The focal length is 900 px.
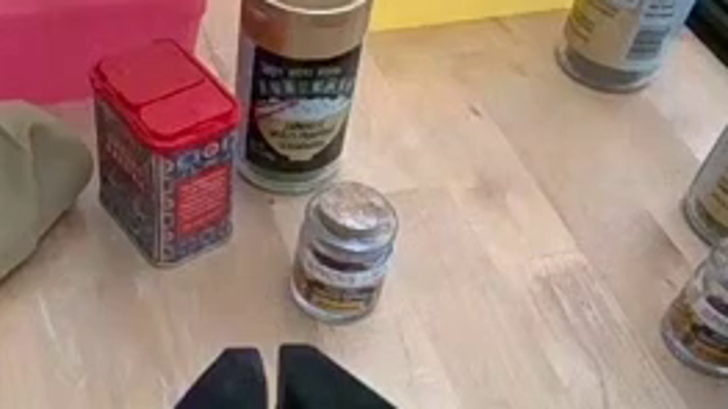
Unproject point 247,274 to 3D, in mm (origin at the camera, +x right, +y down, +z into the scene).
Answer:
(-56, 33, 421)

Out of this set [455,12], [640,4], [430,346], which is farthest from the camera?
[455,12]

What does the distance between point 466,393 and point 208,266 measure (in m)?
0.129

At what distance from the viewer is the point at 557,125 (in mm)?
533

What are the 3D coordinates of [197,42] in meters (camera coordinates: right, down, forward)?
(-0.102, -0.098, 0.539)

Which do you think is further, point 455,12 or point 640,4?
point 455,12

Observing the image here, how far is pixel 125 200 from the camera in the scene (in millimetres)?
409

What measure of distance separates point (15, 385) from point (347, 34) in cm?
20.8

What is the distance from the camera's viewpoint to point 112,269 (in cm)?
40.9

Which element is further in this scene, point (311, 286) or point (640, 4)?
point (640, 4)

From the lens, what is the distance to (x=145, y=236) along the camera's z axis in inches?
15.96

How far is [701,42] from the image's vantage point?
0.610m

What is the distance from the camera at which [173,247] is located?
406 millimetres

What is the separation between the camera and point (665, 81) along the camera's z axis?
1.890 feet

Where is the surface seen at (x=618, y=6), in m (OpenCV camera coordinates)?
(0.133, -0.107, 0.525)

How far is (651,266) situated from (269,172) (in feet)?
0.623

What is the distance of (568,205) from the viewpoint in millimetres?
490

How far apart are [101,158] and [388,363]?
0.530 ft

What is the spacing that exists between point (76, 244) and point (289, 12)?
14.9cm

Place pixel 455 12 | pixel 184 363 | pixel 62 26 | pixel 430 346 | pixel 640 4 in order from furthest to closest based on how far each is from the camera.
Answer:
pixel 455 12 → pixel 640 4 → pixel 62 26 → pixel 430 346 → pixel 184 363

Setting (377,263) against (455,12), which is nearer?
(377,263)

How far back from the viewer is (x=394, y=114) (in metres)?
0.518

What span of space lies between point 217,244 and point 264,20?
109 mm
